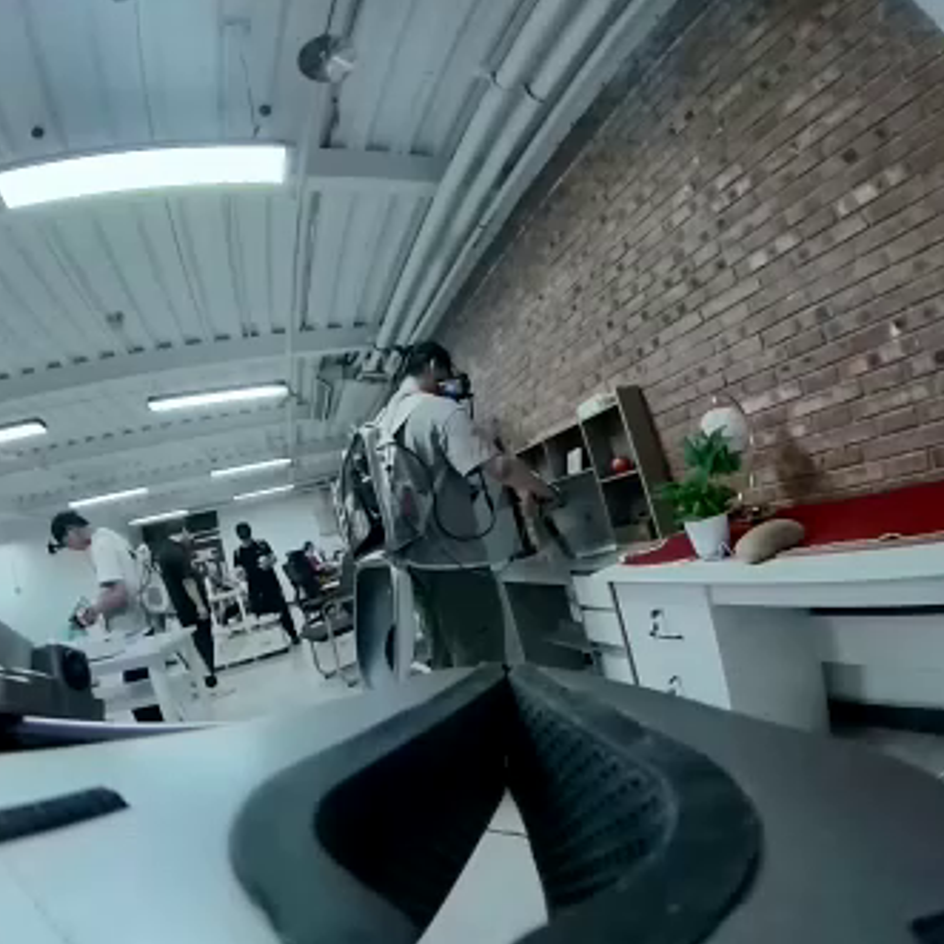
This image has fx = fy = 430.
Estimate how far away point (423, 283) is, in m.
2.745
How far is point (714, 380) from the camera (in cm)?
138.7
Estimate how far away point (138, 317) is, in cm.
253.3
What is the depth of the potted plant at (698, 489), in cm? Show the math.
Physical size ≈ 26.5 cm
Edge pixels: (690, 541), (708, 431)
Size in pixels = √((708 - 690)² + (541 - 431)²) = 111 px
Distance from the camera = focal length × physical size / size in pixels = 430 × 26.5 / 111 = 102.7 cm
